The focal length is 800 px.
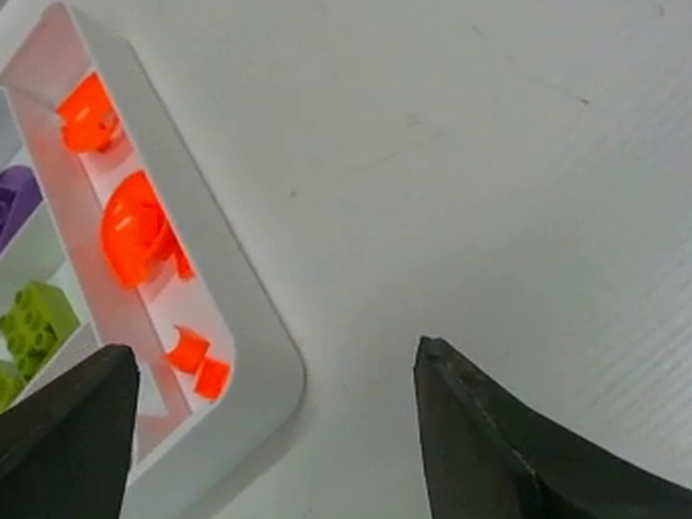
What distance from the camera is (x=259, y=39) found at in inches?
15.00

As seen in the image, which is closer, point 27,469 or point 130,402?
point 27,469

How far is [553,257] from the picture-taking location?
26.7 cm

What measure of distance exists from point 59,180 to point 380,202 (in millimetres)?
180

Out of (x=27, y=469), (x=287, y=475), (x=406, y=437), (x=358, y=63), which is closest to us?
(x=27, y=469)

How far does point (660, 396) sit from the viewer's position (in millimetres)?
237

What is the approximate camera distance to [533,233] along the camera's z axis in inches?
10.77

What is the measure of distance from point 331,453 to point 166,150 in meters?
0.16

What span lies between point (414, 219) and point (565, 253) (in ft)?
0.20

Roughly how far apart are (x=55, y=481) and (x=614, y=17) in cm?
24.7

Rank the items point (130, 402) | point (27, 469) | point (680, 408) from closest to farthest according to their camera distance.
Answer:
point (27, 469)
point (130, 402)
point (680, 408)

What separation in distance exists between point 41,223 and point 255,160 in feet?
0.38

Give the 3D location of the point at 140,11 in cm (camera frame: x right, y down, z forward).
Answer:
(-11.7, -14.1, 44.7)

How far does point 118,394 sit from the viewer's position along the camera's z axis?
0.444 feet

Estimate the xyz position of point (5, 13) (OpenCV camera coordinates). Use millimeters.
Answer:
(-240, -173, 544)

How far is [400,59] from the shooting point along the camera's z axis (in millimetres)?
328

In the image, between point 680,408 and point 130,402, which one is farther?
point 680,408

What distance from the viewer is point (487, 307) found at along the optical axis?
0.903 feet

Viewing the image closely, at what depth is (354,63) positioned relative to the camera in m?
0.34

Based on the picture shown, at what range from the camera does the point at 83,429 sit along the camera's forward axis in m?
0.11

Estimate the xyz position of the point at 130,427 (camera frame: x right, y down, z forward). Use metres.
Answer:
(-0.040, 0.031, 0.144)

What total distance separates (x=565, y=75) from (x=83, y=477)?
0.23 m
